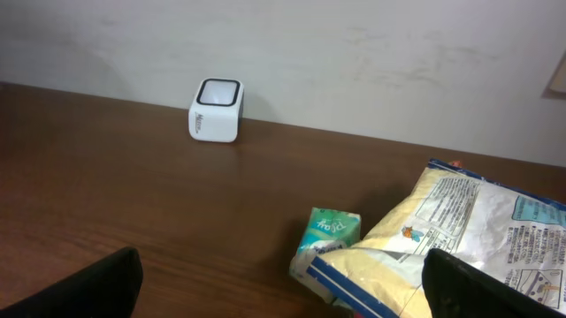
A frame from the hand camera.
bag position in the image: <460, 238>
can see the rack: 0
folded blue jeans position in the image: Can't see any folded blue jeans
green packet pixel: <329, 234>
